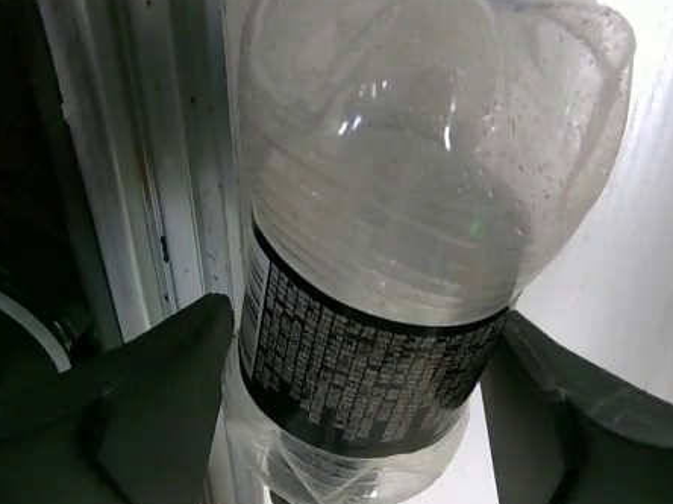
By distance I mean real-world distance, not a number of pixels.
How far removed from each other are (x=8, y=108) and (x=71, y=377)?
0.08 metres

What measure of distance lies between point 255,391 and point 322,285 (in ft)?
0.12

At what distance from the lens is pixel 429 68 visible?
0.349 feet

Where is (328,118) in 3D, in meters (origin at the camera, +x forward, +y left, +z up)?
(0.105, 0.001, 0.023)

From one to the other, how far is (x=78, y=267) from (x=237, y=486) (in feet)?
0.37

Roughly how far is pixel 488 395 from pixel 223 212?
3.18 inches

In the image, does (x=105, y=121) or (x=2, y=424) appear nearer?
(x=2, y=424)

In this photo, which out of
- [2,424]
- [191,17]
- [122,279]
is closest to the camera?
[2,424]

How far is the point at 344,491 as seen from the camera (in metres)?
0.13

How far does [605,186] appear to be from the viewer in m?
0.14

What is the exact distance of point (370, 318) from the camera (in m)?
0.10

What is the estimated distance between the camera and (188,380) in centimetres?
11.9

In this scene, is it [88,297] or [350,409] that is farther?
[88,297]

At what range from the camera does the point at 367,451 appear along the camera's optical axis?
0.12 metres

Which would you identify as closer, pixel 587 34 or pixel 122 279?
pixel 587 34

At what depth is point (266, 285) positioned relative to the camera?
0.365ft

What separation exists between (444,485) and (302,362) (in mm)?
132

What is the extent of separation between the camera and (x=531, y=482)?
0.09 metres

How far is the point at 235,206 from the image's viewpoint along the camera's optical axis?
0.16 meters

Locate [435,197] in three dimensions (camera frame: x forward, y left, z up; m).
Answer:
(0.099, -0.017, 0.009)

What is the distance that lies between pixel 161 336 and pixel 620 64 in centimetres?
10.8

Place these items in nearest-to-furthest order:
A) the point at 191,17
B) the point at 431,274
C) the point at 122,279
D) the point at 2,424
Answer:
the point at 2,424 < the point at 431,274 < the point at 191,17 < the point at 122,279

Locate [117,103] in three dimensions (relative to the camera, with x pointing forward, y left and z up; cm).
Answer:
(14.2, 5.1, 3.5)
